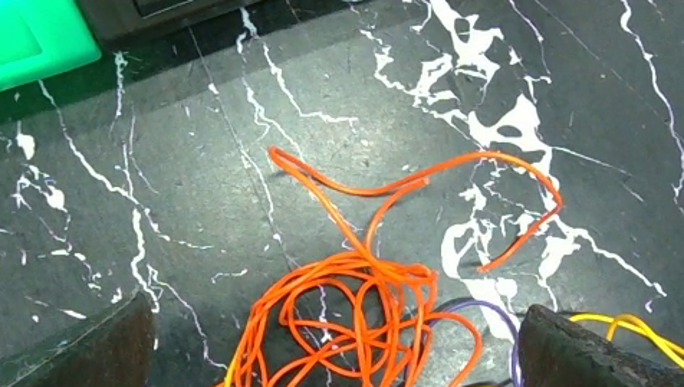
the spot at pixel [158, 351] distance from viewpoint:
221mm
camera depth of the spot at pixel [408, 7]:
242mm
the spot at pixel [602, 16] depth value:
248mm
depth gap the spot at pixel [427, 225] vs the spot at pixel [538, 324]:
102mm
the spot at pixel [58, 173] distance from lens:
223mm
